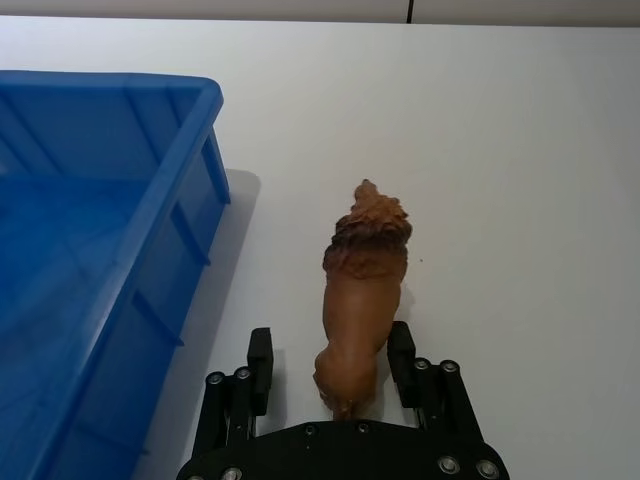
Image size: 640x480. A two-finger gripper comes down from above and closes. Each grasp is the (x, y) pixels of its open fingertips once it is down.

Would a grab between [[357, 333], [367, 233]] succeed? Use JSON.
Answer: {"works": false, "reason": "too_narrow"}

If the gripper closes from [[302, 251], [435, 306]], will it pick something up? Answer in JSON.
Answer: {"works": true}

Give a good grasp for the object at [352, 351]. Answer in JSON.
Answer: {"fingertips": [[294, 279], [427, 310]]}

